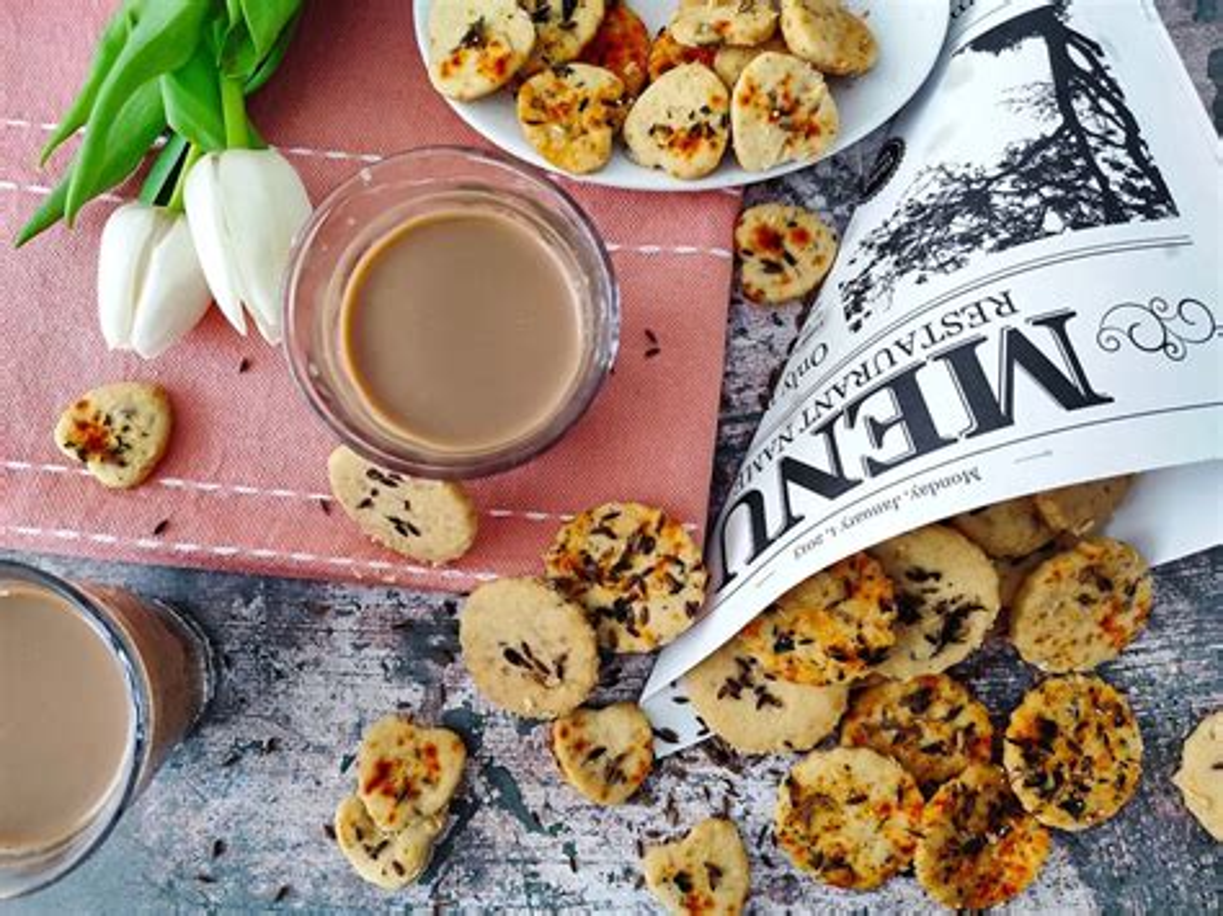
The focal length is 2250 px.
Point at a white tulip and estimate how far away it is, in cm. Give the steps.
Location: (246, 230)
Endpoints: (238, 150), (269, 341)
Apparent size = sqrt((269 - 238)^2 + (341 - 150)^2) = 193 px
Physical size ≈ 4.8 cm
Depth = focal length * physical size / apparent size = 2250 * 4.8 / 193 = 56.0 cm
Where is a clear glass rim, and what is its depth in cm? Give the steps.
Location: (457, 460)
Endpoints: (282, 285), (615, 359)
Apparent size = sqrt((615 - 282)^2 + (359 - 285)^2) = 341 px
Physical size ≈ 8.3 cm
Depth = focal length * physical size / apparent size = 2250 * 8.3 / 341 = 54.8 cm
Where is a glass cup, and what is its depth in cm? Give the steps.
Location: (383, 218)
Endpoints: (290, 359), (592, 225)
Apparent size = sqrt((592 - 290)^2 + (359 - 225)^2) = 330 px
Physical size ≈ 8.2 cm
Depth = focal length * physical size / apparent size = 2250 * 8.2 / 330 = 55.9 cm
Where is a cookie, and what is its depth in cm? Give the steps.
Location: (759, 703)
Endpoints: (685, 679), (834, 726)
Apparent size = sqrt((834 - 685)^2 + (726 - 679)^2) = 156 px
Physical size ≈ 4.0 cm
Depth = focal length * physical size / apparent size = 2250 * 4.0 / 156 = 57.7 cm
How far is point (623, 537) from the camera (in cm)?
56.7
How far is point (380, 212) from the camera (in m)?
0.564
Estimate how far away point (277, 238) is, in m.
0.560
